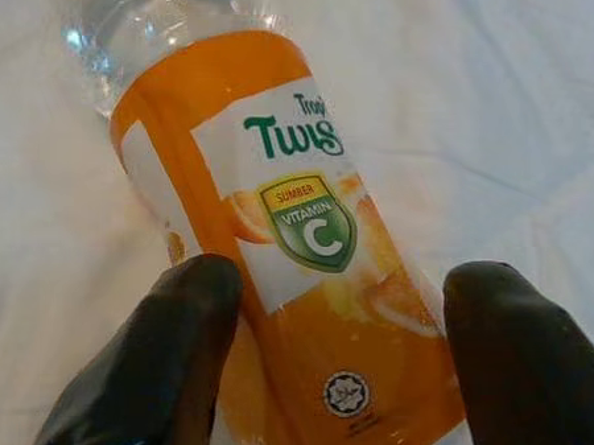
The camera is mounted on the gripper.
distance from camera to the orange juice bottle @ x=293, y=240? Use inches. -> About 4.6 inches
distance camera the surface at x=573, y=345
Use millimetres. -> About 68 millimetres
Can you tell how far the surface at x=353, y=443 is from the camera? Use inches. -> About 4.0 inches
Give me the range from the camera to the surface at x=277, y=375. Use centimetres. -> About 10.8 centimetres
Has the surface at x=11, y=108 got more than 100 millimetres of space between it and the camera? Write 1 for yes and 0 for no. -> 1
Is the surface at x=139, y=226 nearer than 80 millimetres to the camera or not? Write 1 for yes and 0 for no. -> 0
